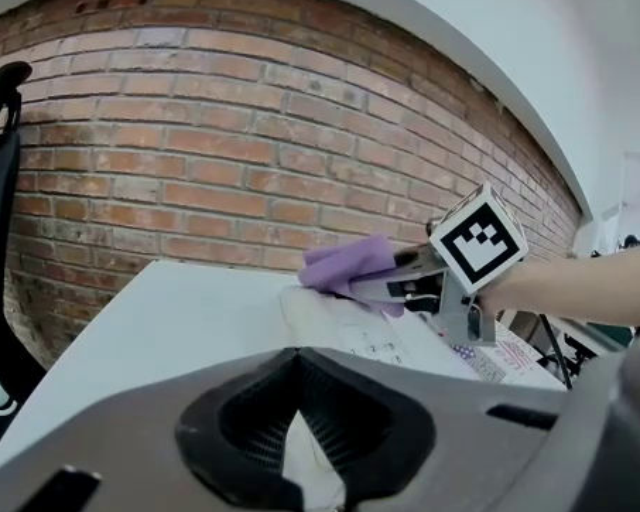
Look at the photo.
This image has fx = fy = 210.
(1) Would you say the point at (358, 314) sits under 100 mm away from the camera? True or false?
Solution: false
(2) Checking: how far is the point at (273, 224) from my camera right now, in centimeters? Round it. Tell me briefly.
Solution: Along the camera's viewing axis, the point at (273, 224) is 48 cm out.
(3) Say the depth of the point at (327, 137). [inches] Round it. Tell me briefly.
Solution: Measured from the camera, the point at (327, 137) is 18 in away.
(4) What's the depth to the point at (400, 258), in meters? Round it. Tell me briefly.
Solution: Seen from the camera, the point at (400, 258) lies at a depth of 0.27 m.
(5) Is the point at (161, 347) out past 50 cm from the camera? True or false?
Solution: false
